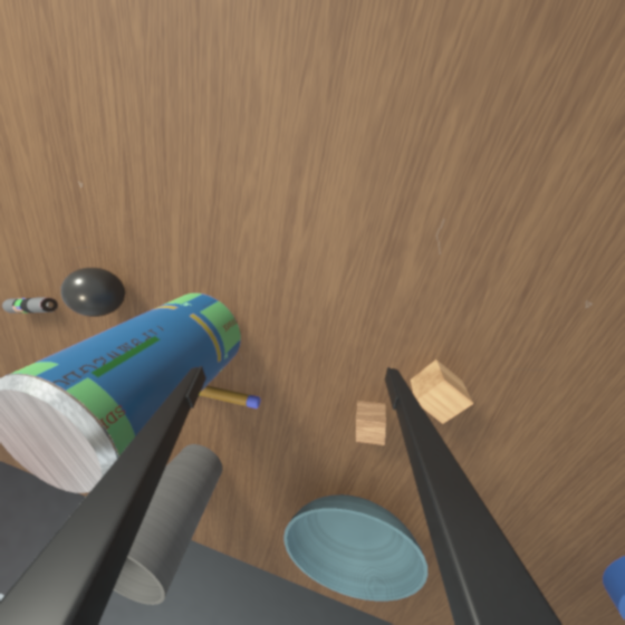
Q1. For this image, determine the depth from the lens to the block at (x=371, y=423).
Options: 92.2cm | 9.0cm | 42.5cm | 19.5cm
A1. 19.5cm

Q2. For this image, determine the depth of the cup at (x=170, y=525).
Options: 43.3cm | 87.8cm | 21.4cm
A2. 21.4cm

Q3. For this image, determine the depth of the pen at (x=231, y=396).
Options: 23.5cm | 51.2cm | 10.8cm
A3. 23.5cm

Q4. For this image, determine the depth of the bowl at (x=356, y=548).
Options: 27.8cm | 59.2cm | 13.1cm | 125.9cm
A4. 27.8cm

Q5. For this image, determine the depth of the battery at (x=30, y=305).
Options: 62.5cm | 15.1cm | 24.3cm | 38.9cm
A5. 24.3cm

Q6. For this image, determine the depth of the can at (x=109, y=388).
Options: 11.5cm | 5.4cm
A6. 11.5cm

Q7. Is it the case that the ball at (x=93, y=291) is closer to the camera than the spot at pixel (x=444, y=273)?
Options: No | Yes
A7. No

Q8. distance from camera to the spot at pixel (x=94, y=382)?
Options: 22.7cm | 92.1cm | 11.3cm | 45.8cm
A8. 11.3cm

